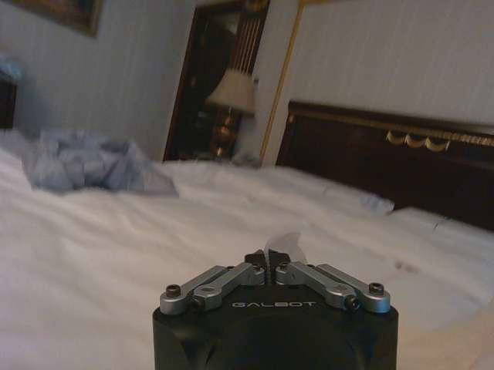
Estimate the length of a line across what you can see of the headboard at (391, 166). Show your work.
Real size ~ 49.8 cm
Edge pixels: (385, 196), (402, 116)
Apparent size = sqrt((402 - 385)**2 + (196 - 116)**2) = 82 px
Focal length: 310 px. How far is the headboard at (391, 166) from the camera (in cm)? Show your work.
Depth = focal length * real size / apparent size = 310 * 49.8 / 82 = 188.3 cm
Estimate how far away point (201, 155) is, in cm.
244.5
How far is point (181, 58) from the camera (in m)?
3.539
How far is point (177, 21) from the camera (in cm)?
338.2
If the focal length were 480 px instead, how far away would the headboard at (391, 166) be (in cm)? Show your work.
Depth = focal length * real size / apparent size = 480 * 49.8 / 82 = 291.5 cm
